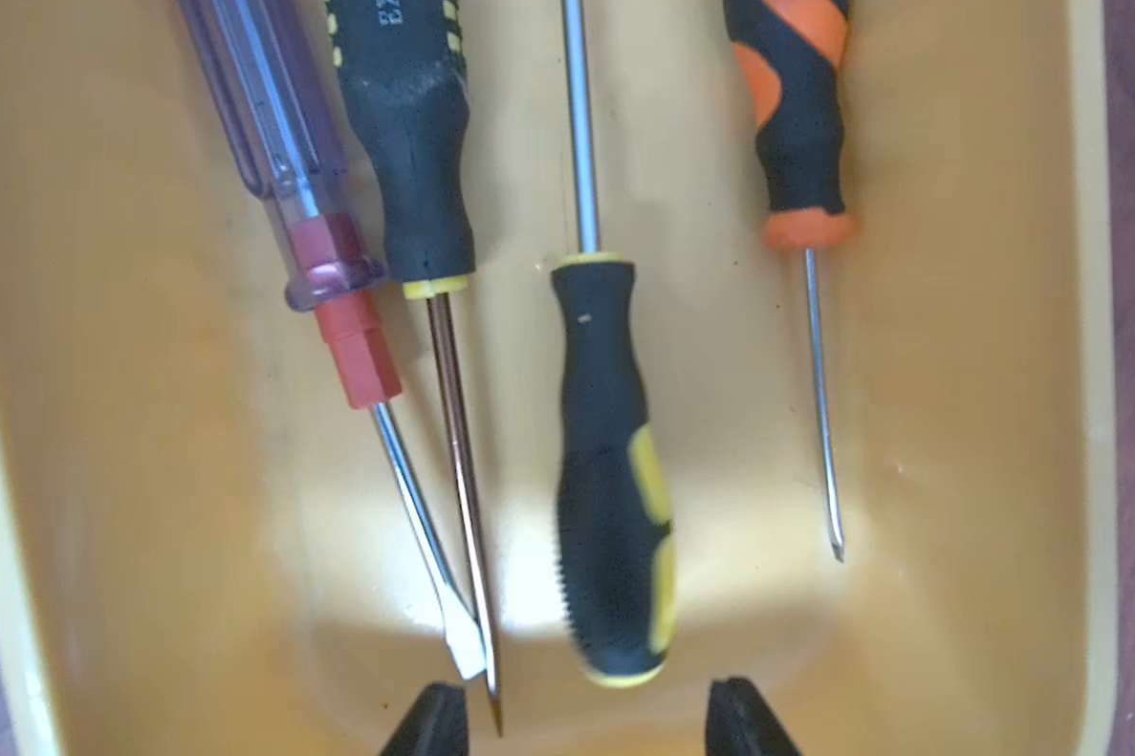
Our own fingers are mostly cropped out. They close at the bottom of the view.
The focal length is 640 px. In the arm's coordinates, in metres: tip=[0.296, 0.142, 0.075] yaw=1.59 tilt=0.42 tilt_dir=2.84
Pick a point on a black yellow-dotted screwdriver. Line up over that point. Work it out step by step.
Black yellow-dotted screwdriver: pixel (614, 491)
Going straight down, the gripper lands at: (573, 616)
Error right in the picture ≈ 0.007 m
Error up in the picture ≈ 0.024 m
Picture right, in the arm's axes = (cos(yaw), sin(yaw)) = (cos(1.59), sin(1.59)) = (-0.019, 1.000)
Picture up, in the arm's axes = (-sin(yaw), cos(yaw)) = (-1.000, -0.019)
Move = error right · picture right + error up · picture up = 0.007 · (-0.019, 1.000) + 0.024 · (-1.000, -0.019) = (-0.024, 0.007) m
Target = tip + move = (0.296, 0.142) + (-0.024, 0.007) = (0.272, 0.149) m
Length of the move = √((-0.024)² + 0.007²) = 0.025 m
Already lined up (within 0.02 m)? 0.025 ≥ 0.02, so no
